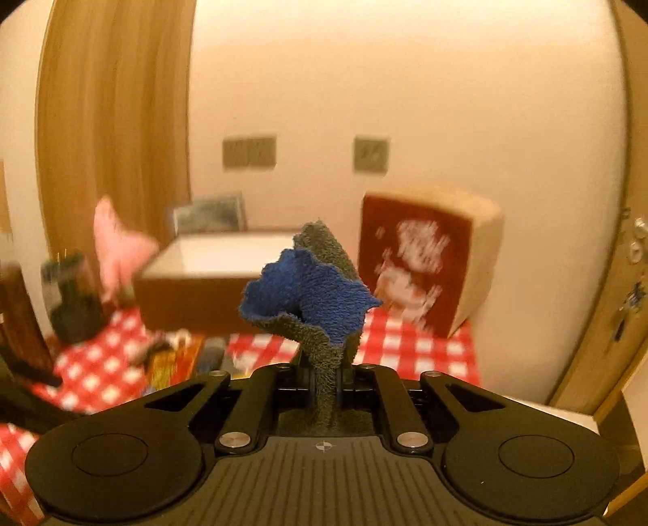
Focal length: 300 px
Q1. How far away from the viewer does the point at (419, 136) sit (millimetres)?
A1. About 640 millimetres.

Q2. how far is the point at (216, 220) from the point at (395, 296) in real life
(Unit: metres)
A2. About 0.515 metres.

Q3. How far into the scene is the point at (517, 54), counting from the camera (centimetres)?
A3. About 46.7 centimetres.

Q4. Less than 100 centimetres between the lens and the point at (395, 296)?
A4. Yes.

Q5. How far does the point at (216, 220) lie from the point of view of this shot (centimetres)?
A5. About 77.6 centimetres.

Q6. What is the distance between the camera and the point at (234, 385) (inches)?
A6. About 3.5 inches.

